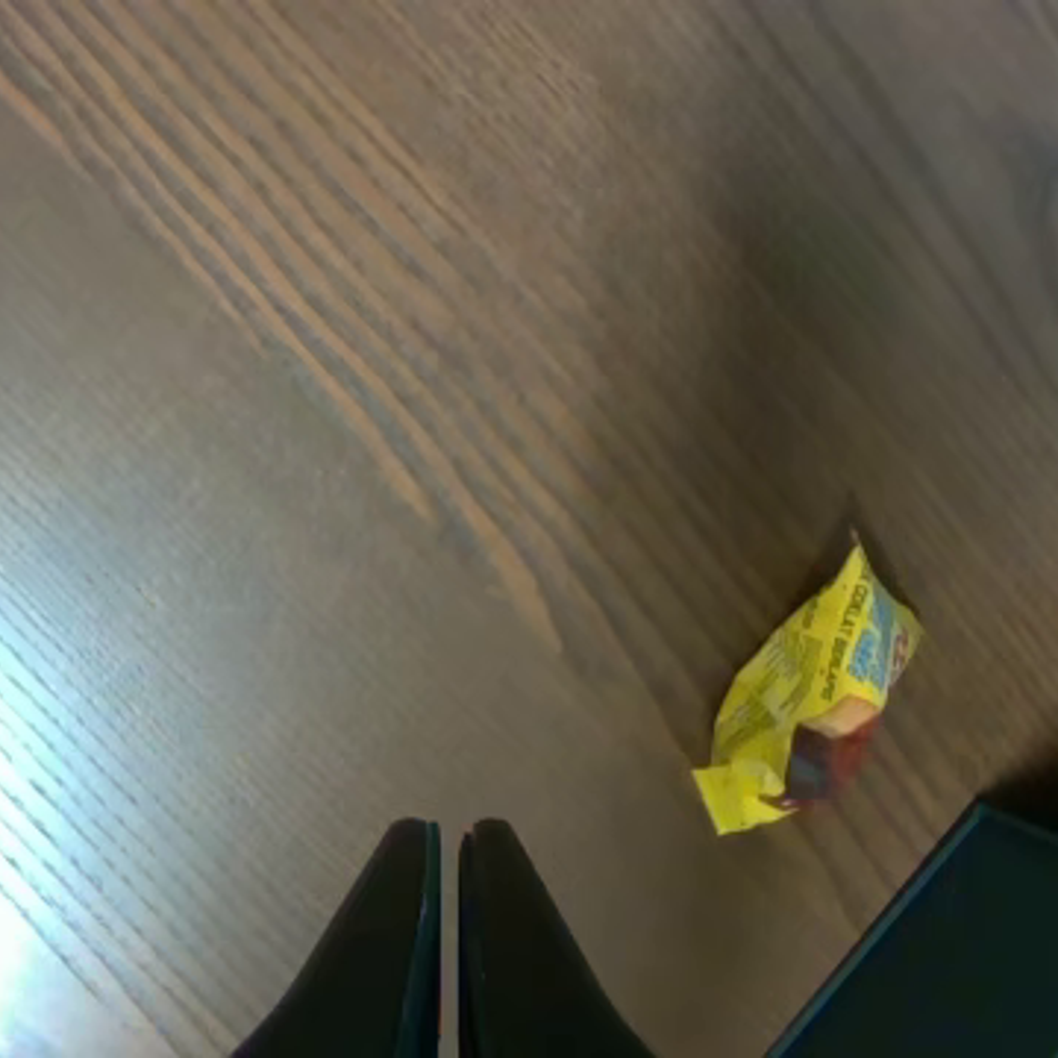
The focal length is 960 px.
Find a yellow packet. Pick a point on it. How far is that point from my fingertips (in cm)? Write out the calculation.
Where the fingertips would meet: pixel (435, 867), depth ~ 9.5 cm
Yellow packet: pixel (806, 695), depth ~ 30.2 cm
Ahead = object depth - fingertip depth = 30.2 - 9.5 = 20.7 cm
Right of the fingertips ~ 11.5 cm
Down from the fingertips ~ 1.9 cm
Distance = sqrt(ahead**2 + right**2 + down**2) = sqrt(20.7**2 + 11.5**2 + 1.9**2) = 23.8 cm
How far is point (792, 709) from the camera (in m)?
0.30
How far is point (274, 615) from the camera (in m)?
0.30
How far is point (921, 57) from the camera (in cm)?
33.9
